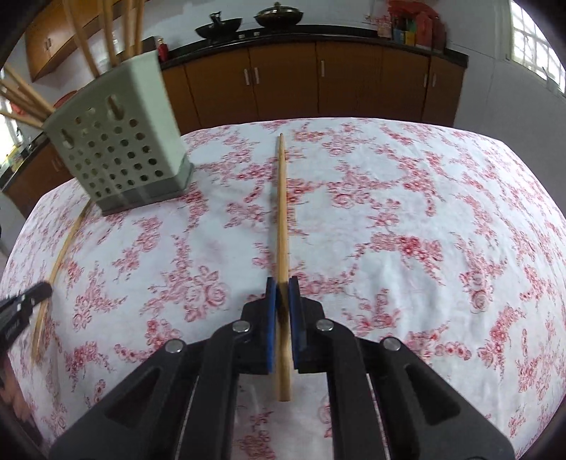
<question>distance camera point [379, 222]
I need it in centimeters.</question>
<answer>around 15.9cm</answer>
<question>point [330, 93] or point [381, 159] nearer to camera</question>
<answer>point [381, 159]</answer>
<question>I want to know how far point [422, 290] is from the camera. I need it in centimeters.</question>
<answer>around 11.8cm</answer>
